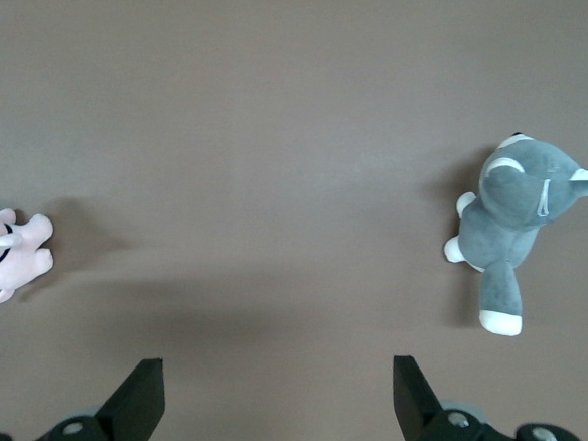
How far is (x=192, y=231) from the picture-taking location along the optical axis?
0.624 metres

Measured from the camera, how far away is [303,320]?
0.623 metres

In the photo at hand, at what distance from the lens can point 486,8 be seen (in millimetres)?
598

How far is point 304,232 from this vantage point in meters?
0.619

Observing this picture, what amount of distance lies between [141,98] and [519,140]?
56.0 cm

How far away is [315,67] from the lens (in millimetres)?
610

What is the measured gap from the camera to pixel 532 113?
600 millimetres

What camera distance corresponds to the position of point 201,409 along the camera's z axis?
63.3cm

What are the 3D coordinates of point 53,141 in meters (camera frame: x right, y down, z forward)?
(-0.383, -0.126, 0.627)

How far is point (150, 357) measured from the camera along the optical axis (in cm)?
63.3

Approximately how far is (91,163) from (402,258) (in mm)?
518

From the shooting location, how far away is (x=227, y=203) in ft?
2.038

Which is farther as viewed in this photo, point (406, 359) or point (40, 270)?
point (40, 270)

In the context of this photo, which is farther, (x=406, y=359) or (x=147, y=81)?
(x=147, y=81)

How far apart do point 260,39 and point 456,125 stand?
33.7cm

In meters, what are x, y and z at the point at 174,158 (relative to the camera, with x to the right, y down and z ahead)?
(-0.188, -0.098, 0.622)

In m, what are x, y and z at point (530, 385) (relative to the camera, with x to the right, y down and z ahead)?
(0.382, 0.267, 0.613)

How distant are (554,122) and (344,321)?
1.503 ft

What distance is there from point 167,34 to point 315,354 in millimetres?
560

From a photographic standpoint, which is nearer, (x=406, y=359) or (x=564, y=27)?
(x=406, y=359)

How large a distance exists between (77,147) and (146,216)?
0.514 feet
